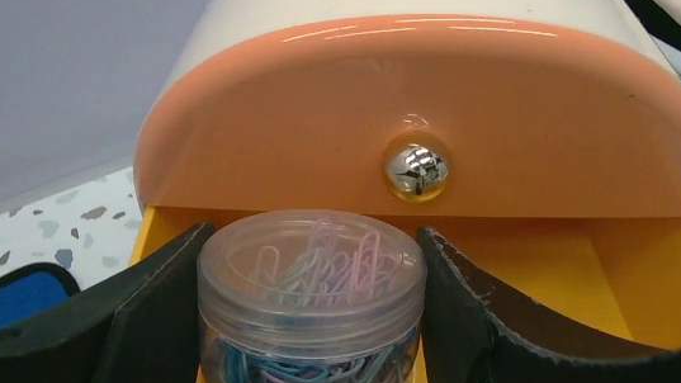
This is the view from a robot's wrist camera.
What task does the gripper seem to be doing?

It seems to be putting a container into an open compartment or taking it out.

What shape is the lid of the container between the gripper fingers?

Round

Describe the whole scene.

Two dark gripper fingers hold a clear plastic jar of colourful paper clips. Behind it is a white unit with a curved orange front, a shiny round knob and a yellow compartment. To the left are a speckled white surface, part of a blue object with a black edge and a plain grey background.

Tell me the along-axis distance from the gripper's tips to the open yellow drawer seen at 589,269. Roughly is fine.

43mm

